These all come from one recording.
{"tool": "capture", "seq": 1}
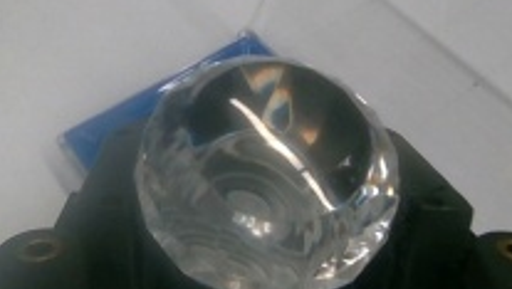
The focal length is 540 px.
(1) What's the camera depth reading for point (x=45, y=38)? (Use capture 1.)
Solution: Estimated at 8.8in.
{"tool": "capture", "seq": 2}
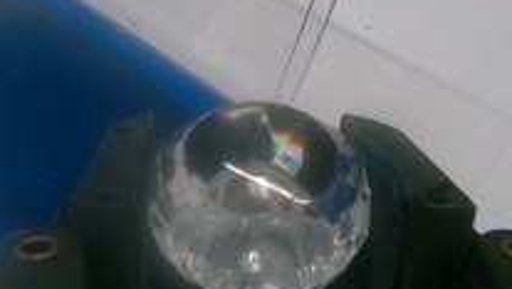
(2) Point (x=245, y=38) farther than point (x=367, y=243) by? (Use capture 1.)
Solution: Roughly 5.1in farther from the camera.
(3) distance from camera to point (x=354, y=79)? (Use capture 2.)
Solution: 7.9in.
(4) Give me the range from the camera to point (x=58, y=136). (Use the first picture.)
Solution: Roughly 7.8in from the viewpoint.
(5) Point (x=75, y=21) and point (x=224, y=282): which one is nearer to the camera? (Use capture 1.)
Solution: That's point (x=224, y=282).
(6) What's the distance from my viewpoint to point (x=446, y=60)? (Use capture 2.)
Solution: Estimated at 8.3in.
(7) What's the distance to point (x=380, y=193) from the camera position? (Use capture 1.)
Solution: I'd say 3.3in.
